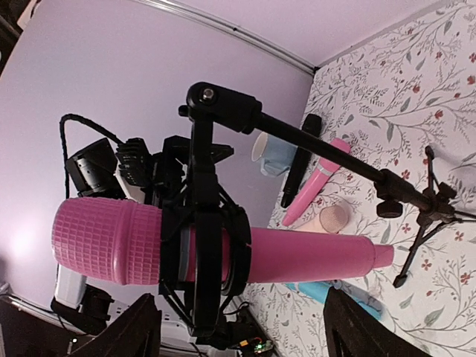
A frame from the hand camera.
The pink microphone seen at (106, 238) is fixed in place; which horizontal direction should the black tripod stand seen at (233, 109) be shifted to reach it? Answer: Left
in the photo, does the black tripod stand seen at (233, 109) have to go down or up to get to the pink microphone seen at (106, 238)? Answer: Down
